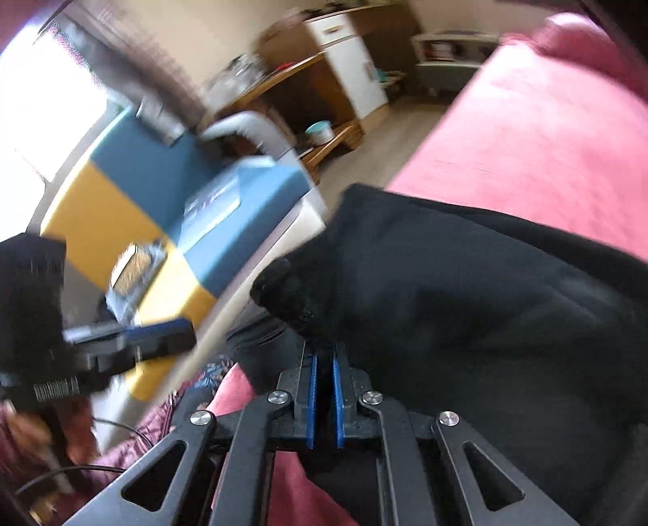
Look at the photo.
Prompt: What distance is pixel <195, 264> from the camera at?
Response: Approximately 23.0 inches.

Prompt: Given pixel <335, 121> and pixel <306, 446>, return the one closer to the camera.
Response: Pixel <306, 446>.

Prompt: Find out if pixel <138, 154> is farther than 20 inches from the camera
Answer yes or no.
Response: Yes.

Prompt: Which of these two is further from the camera: pixel <500, 325>, pixel <308, 401>?
Response: Pixel <500, 325>.

Prompt: Please give distance of pixel <475, 404> from pixel <138, 154>.
Response: Approximately 45.7 inches.

Prompt: How far off is pixel <475, 404> from whoever took this picture?
Response: Approximately 3.8 inches.

